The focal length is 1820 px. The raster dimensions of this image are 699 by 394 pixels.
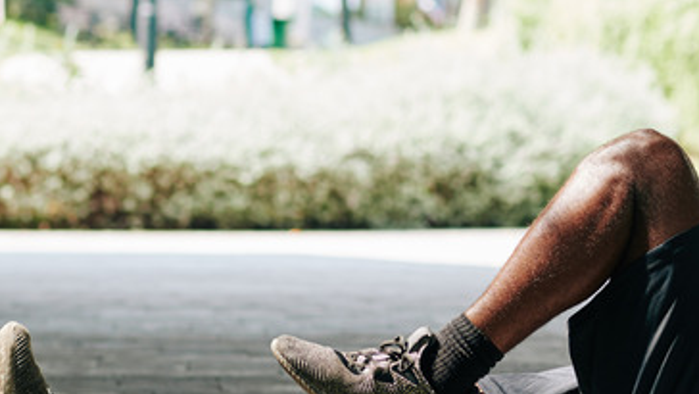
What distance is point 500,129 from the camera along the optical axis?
16252 millimetres

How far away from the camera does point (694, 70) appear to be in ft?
74.5

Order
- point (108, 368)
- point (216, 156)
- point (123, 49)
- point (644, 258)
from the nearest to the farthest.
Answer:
point (644, 258), point (108, 368), point (216, 156), point (123, 49)

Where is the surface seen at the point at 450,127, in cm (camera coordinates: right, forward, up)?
(89, 1602, 61)

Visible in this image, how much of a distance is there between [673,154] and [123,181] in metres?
12.0

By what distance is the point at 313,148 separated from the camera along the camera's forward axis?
51.4 feet

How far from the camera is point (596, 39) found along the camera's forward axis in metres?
24.1

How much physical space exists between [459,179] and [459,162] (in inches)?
6.1

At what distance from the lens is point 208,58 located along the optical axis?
2650 centimetres

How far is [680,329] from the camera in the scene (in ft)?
11.7

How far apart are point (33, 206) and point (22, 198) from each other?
12 cm

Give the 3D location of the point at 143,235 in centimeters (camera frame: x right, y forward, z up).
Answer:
(-168, 1500, -31)

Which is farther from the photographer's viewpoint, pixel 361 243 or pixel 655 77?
pixel 655 77

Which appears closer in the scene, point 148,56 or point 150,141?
point 150,141

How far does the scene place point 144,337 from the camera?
8261mm

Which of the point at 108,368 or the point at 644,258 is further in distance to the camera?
the point at 108,368

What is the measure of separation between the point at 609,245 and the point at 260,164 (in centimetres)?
1198

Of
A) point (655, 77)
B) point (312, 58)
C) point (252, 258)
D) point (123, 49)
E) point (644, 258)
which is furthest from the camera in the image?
point (123, 49)

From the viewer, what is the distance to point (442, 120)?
1610 centimetres

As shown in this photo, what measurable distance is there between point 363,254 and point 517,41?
1366 cm

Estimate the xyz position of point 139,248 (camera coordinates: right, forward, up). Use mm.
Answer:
(-1546, 13567, -384)

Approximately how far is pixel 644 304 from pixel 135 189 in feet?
39.6

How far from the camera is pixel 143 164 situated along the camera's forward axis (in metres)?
15.4
